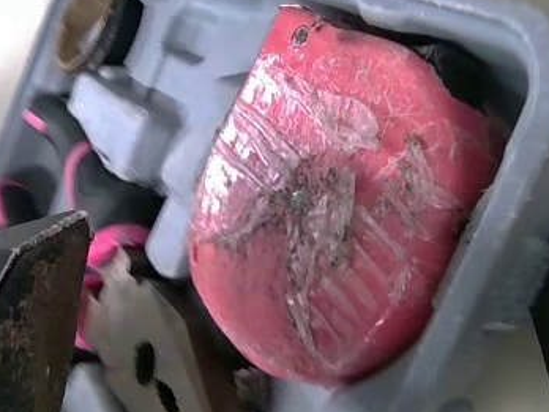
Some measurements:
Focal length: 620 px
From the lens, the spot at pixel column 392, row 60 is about 94 millimetres away.
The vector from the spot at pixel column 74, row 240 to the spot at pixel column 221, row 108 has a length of 52 millimetres.
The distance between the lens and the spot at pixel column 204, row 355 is 118 millimetres.
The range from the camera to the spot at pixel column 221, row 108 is 136 millimetres.
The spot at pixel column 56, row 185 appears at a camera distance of 208 millimetres.
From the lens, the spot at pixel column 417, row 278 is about 82 millimetres away.
